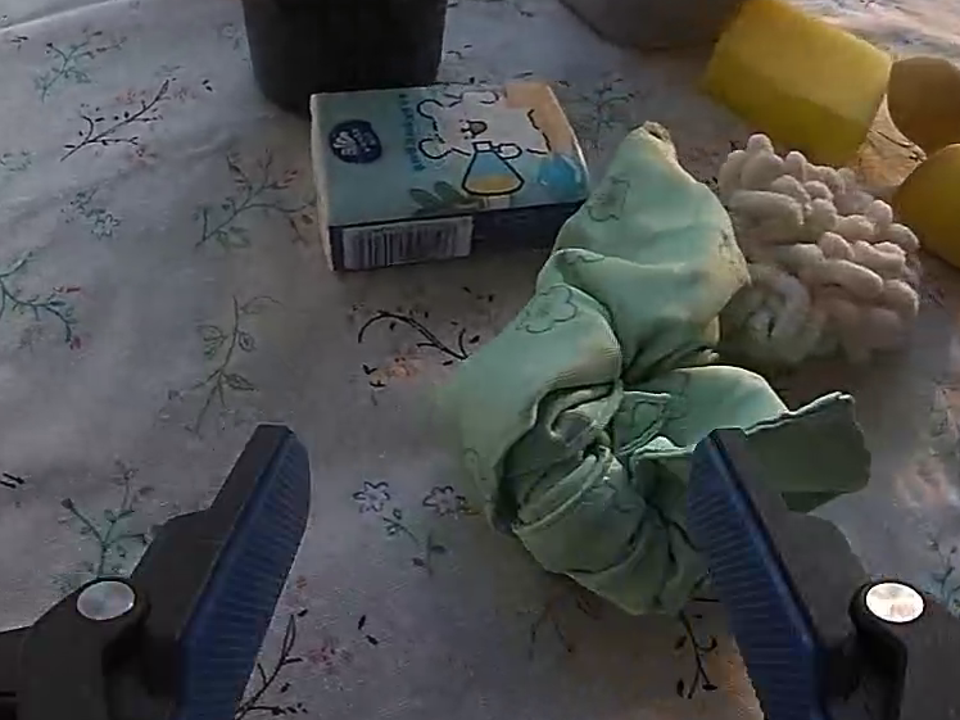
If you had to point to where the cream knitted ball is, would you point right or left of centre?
Right
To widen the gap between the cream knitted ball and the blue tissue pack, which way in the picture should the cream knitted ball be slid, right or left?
Right
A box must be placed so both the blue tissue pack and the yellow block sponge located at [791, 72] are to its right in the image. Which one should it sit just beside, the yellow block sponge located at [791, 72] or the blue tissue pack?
The blue tissue pack
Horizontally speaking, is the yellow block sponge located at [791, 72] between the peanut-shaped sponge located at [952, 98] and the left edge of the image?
Yes
